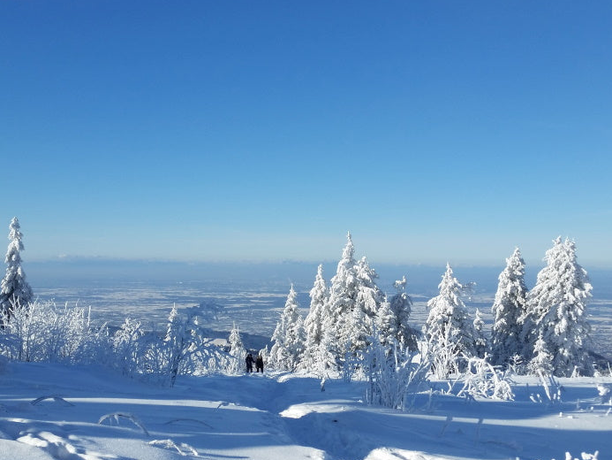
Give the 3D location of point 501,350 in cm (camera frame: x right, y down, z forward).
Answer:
(1254, 777, 2776)

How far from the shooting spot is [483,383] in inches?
347

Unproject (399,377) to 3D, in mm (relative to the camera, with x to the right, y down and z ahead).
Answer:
(1578, 2474, 7317)

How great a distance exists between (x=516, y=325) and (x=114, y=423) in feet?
90.0

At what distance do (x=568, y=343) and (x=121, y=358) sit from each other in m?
23.3

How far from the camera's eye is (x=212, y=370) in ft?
44.4

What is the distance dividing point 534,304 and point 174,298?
116 feet

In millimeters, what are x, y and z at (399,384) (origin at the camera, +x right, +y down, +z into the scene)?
(1581, 2597, 7330)

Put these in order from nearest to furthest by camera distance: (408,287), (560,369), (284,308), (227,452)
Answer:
(227,452)
(560,369)
(408,287)
(284,308)

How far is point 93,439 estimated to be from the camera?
378 centimetres

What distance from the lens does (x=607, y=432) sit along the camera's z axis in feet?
19.4

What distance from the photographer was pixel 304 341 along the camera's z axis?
33975mm

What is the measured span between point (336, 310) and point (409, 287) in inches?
214

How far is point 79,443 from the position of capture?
11.8ft

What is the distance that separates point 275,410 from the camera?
7.91 metres

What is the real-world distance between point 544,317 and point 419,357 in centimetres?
2006

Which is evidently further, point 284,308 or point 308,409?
point 284,308

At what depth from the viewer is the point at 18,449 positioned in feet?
10.4

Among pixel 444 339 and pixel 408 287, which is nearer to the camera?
pixel 444 339

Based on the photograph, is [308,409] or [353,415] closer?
[353,415]

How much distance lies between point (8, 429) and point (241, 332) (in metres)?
46.7

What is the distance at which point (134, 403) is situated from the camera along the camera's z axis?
18.7 ft

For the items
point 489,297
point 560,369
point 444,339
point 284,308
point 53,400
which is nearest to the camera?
point 53,400
